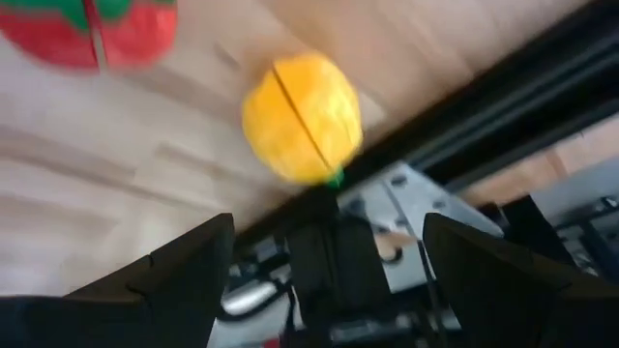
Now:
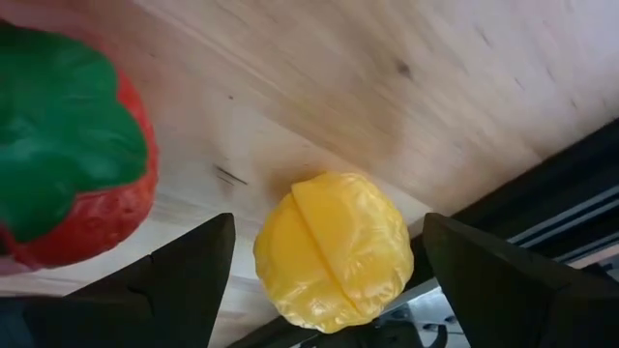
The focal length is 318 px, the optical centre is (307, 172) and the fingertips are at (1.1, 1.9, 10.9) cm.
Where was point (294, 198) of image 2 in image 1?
[275, 71]
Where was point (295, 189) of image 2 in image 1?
[276, 64]
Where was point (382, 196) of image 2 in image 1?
[340, 75]
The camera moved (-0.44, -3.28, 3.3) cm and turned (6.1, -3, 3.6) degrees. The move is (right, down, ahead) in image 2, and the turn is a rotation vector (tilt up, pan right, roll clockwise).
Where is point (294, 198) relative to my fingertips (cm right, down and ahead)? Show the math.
Same point in image 1: (275, 71)
Lens distortion: small
With the camera's turn undone = (275, 71) rotated by (-6.1, 3, -3.6) degrees = (287, 109)
Shift in y = 109 - 198 = -89 px
Pixels from centre = 109 - 172 = -63 px
Depth = (focal length · move down - pixels from centre · move ahead) / shift = (318 · (-3.28) - (-63) · 3.3) / (-89) = (-1043.04 - (-207.9)) / (-89) = -835.14 / (-89) = 9.4 cm
Right of the camera = (x - centre x) · depth / focal length = (294 - 307) · 9.4 / 318 = -0.4 cm
Down from the camera = (y - centre y) · depth / focal length = (198 - 172) · 9.4 / 318 = 0.8 cm
From the fingertips = (right, down, depth) - fingertips = (-0.4, 0.8, 9.4) - (1.1, 1.9, 10.9) = (-1.5, -1.1, -1.5) cm
Between the fingers? maybe
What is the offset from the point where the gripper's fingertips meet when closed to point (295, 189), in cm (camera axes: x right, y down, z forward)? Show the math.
Same point in image 1: (276, 64)
Lens distortion: small
With the camera's turn undone = (276, 64) rotated by (-6.1, 3, -3.6) degrees = (288, 102)
Shift in y = 102 - 189 = -87 px
Pixels from centre = 102 - 172 = -70 px
Depth = (focal length · move down - pixels from centre · move ahead) / shift = (318 · (-3.28) - (-70) · 3.3) / (-87) = (-1043.04 - (-231)) / (-87) = -812.04 / (-87) = 9.3 cm
Right of the camera = (x - centre x) · depth / focal length = (295 - 307) · 9.3 / 318 = -0.4 cm
Down from the camera = (y - centre y) · depth / focal length = (189 - 172) · 9.3 / 318 = 0.5 cm
From the fingertips = (right, down, depth) - fingertips = (-0.4, 0.5, 9.3) - (1.1, 1.9, 10.9) = (-1.5, -1.4, -1.6) cm
Between the fingers? no
